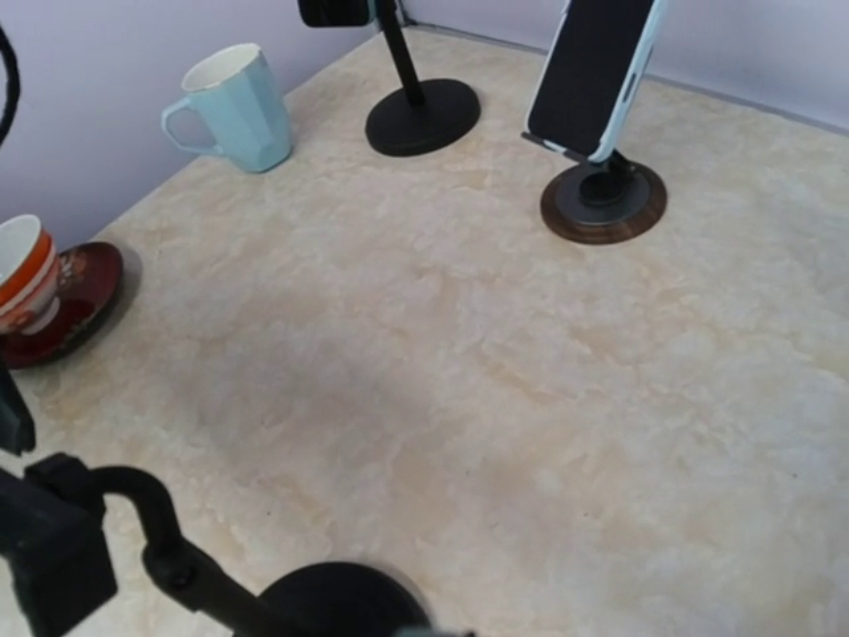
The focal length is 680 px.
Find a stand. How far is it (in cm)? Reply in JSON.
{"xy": [600, 205], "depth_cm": 47.6}
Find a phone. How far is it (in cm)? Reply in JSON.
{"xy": [600, 53], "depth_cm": 41.1}
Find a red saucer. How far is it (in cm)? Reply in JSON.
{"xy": [89, 266], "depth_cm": 63.0}
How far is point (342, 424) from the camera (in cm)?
42.7
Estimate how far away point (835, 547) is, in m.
0.287
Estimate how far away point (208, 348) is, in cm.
51.3
